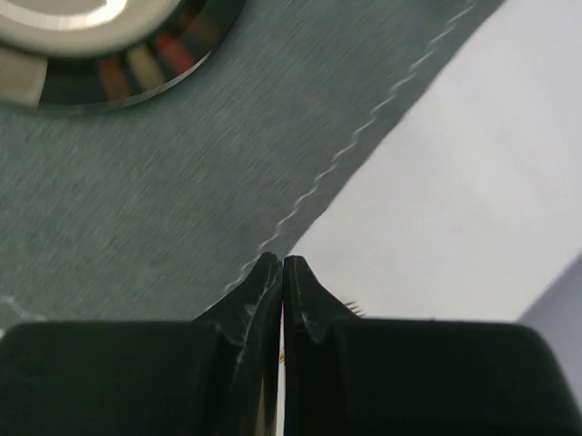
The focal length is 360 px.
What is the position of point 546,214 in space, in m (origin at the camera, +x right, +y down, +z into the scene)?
(0.256, -0.001, 0.351)

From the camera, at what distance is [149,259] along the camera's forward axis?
0.257m

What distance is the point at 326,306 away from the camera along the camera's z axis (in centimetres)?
8.8

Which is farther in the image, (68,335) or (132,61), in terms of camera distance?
(132,61)

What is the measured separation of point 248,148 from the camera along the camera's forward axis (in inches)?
10.02

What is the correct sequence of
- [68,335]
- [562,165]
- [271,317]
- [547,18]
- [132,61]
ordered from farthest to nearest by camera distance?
[562,165] → [547,18] → [132,61] → [271,317] → [68,335]

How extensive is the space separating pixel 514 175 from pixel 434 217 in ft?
0.293

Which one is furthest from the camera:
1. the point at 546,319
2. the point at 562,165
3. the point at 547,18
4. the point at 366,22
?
the point at 546,319

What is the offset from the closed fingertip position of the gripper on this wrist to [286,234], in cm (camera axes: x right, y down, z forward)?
(0.1, -0.3, 13.2)

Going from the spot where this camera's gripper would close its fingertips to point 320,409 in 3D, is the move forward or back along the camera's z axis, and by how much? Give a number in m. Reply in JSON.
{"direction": "back", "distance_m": 0.104}

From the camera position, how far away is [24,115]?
213 millimetres

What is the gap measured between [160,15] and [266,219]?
0.149 m

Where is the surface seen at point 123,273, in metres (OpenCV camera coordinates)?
(-0.119, 0.042, 0.254)

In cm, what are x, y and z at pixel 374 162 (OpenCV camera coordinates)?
(6.8, -4.2, 28.4)

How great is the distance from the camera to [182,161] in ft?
0.803

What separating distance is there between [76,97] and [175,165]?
70 mm

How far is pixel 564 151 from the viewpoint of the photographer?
33.5cm

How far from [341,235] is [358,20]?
6.33 inches

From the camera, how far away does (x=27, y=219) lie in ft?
0.748

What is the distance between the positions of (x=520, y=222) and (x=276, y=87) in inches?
10.66

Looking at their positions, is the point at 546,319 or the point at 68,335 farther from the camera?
the point at 546,319

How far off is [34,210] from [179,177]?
94 mm

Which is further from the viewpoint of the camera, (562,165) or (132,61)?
(562,165)

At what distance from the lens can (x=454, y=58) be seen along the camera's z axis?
0.278 metres

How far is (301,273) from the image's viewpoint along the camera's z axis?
114mm

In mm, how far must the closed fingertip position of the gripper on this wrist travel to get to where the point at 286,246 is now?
135

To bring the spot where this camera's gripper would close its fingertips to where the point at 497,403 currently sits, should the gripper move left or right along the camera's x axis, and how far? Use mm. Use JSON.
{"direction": "right", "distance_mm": 20}
